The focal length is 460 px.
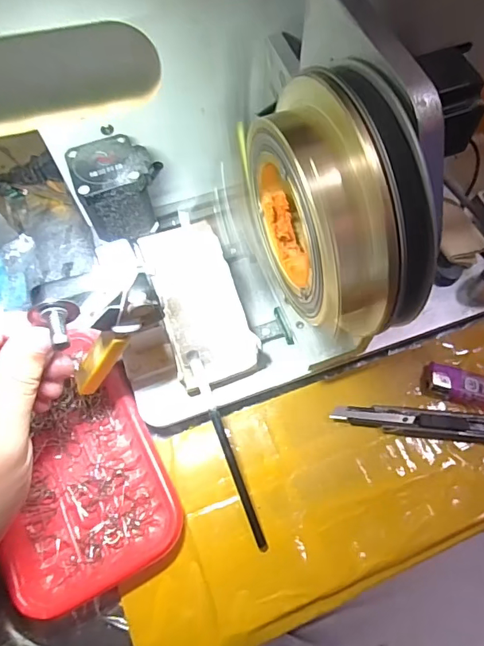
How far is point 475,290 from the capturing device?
342 mm

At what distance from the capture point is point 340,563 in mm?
286

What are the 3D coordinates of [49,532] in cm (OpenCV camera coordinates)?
(-12.2, 13.3, 29.2)

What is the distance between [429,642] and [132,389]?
340 mm

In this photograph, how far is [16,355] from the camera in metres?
0.221

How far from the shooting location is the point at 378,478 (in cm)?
30.5

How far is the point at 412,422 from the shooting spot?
31.1cm

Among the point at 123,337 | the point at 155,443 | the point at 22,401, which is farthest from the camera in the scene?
the point at 155,443

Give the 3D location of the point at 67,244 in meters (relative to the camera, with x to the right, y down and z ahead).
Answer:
(-0.147, -0.067, 0.390)

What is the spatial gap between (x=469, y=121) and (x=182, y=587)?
350 mm

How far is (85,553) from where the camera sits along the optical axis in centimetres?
28.7

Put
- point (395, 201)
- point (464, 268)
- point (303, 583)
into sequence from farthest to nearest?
point (464, 268)
point (303, 583)
point (395, 201)

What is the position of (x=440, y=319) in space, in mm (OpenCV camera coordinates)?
(144, -3, 334)

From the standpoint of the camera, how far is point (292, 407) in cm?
32.4

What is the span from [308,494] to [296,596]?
59mm

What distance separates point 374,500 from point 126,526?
6.30 inches

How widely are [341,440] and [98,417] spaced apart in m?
0.169

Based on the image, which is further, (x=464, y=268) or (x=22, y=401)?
(x=464, y=268)

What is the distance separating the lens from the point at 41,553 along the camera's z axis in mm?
285

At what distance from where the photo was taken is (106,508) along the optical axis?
0.974ft

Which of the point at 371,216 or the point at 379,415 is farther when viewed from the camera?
the point at 379,415

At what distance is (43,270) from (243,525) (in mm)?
251
